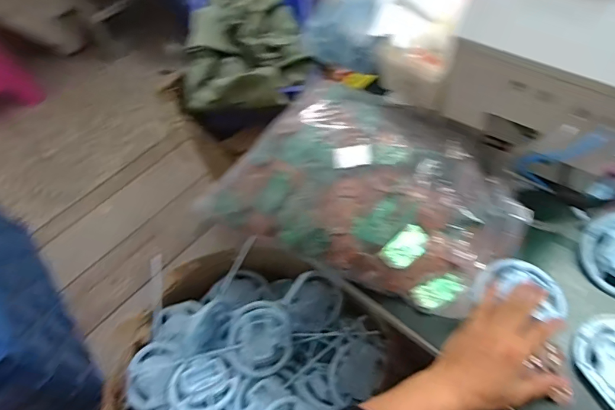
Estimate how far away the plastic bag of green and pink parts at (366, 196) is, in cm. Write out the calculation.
Edges: (256, 140), (516, 254)
True size ~ 37.5 cm
Size in the image = sqrt((516 - 256)**2 + (254 - 140)**2) = 284 px
Focal length ~ 420 px
Depth = focal length * true size / size in the image = 420 * 37.5 / 284 = 55.5 cm
